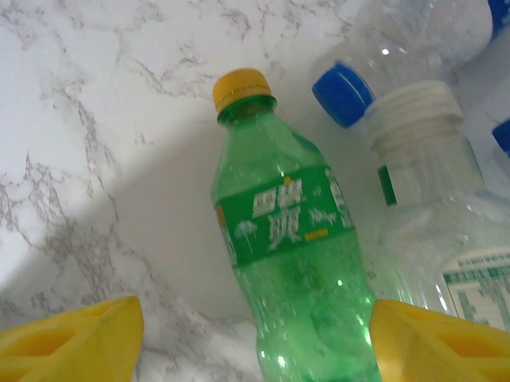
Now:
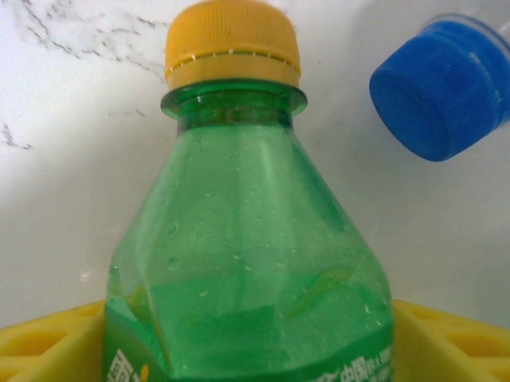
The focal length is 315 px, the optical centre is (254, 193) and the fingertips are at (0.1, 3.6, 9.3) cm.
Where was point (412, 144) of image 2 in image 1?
[337, 120]
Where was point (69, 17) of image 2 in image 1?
[171, 78]
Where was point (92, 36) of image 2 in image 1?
[181, 86]
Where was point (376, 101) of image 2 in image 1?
[317, 100]
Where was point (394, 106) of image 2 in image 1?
[323, 102]
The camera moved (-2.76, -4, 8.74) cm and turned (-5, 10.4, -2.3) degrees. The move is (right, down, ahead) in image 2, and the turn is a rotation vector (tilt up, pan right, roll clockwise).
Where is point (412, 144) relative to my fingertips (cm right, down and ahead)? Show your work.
Same point in image 1: (337, 120)
Lens distortion: small
Without the rotation = (337, 120) rotated by (5, -10.4, 2.3) degrees = (283, 95)
Disparity in x = 283 - 412 = -129 px
Pixels from centre = 283 - 254 = 29 px
Depth = (focal length × move right - pixels from centre × move ahead) / disparity = (315 × (-2.76) - 29 × 8.74) / (-129) = (-869.4 - 253.46) / (-129) = -1122.86 / (-129) = 8.7 cm
Right of the camera = (x - centre x) × depth / focal length = (412 - 254) × 8.7 / 315 = 4.4 cm
Down from the camera = (y - centre y) × depth / focal length = (144 - 193) × 8.7 / 315 = -1.4 cm
From the fingertips = (right, down, depth) - fingertips = (4.4, -1.4, 8.7) - (0.1, 3.6, 9.3) = (4.3, -5.0, -0.6) cm
Between the fingers? no
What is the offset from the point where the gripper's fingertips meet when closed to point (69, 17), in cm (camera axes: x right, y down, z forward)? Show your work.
Same point in image 1: (171, 78)
Lens distortion: small
Without the rotation = (171, 78) rotated by (5, -10.4, 2.3) degrees = (107, 32)
Disparity in x = 107 - 69 = 38 px
Pixels from centre = 107 - 254 = -147 px
Depth = (focal length × move right - pixels from centre × move ahead) / disparity = (315 × (-2.76) - (-147) × 8.74) / 38 = (-869.4 - (-1284.78)) / 38 = 415.38 / 38 = 10.9 cm
Right of the camera = (x - centre x) × depth / focal length = (69 - 254) × 10.9 / 315 = -6.4 cm
Down from the camera = (y - centre y) × depth / focal length = (17 - 193) × 10.9 / 315 = -6.1 cm
From the fingertips = (right, down, depth) - fingertips = (-6.4, -6.1, 10.9) - (0.1, 3.6, 9.3) = (-6.5, -9.7, 1.6) cm
Between the fingers? no
